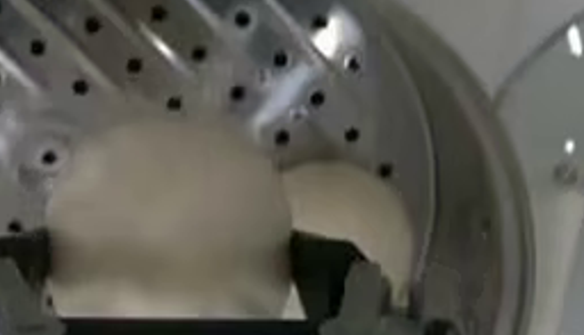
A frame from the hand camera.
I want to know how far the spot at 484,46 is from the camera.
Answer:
approximately 523 mm
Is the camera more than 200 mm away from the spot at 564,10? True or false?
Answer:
true
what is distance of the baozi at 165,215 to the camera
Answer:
approximately 217 mm
